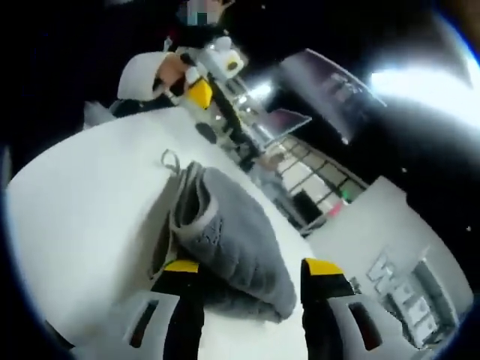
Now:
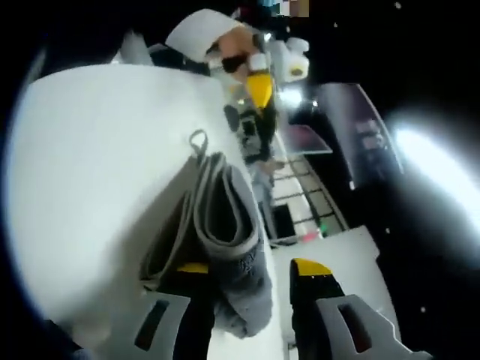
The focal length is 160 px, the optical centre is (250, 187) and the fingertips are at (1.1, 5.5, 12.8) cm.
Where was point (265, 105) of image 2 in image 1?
[208, 105]
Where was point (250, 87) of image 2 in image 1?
[195, 98]
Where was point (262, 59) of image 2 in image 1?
[195, 71]
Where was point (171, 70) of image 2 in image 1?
[132, 116]
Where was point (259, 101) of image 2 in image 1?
[204, 105]
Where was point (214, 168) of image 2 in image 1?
[188, 176]
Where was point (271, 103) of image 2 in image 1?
[227, 103]
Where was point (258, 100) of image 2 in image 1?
[203, 104]
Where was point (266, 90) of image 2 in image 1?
[205, 93]
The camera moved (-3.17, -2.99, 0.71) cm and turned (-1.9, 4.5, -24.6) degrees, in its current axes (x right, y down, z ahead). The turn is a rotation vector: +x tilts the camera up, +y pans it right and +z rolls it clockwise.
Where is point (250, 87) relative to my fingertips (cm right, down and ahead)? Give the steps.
Same point in image 1: (195, 98)
Lens distortion: too large to triangulate
Depth by eye ≈ 16.0 cm
Right of the camera ≈ 0.1 cm
Down from the camera ≈ -11.6 cm
From the fingertips = (right, down, depth) - fingertips = (0.1, -11.6, 16.0) - (1.1, 5.5, 12.8) = (-1.0, -17.1, 3.2) cm
Would closing now pinch that exact spot? no
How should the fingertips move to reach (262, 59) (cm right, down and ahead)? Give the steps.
Same point in image 1: (195, 71)
Lens distortion: too large to triangulate
Depth by eye ≈ 16.4 cm
Right of the camera ≈ 1.7 cm
Down from the camera ≈ -17.2 cm
From the fingertips = (right, down, depth) - fingertips = (1.7, -17.2, 16.4) - (1.1, 5.5, 12.8) = (0.6, -22.7, 3.6) cm
Would closing now pinch that exact spot? no
